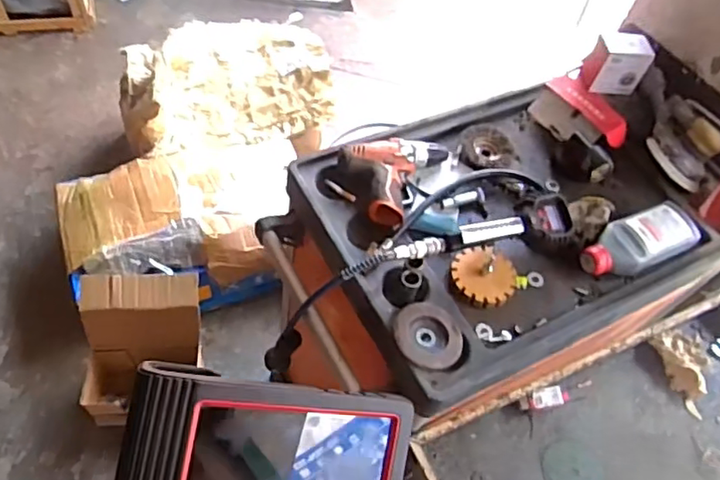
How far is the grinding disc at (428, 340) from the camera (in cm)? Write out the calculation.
Endpoints: (393, 336), (463, 336)
Real span ≈ 9.4 cm
Span in the image = 463 - 393 = 70 px
Focal length ≈ 600 px
Depth = focal length * real span / span in the image = 600 * 9.4 / 70 = 80.6 cm
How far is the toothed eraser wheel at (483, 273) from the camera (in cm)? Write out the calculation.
Endpoints: (449, 276), (518, 276)
Real span ≈ 10.0 cm
Span in the image = 518 - 449 = 69 px
Depth = focal length * real span / span in the image = 600 * 10.0 / 69 = 87.0 cm
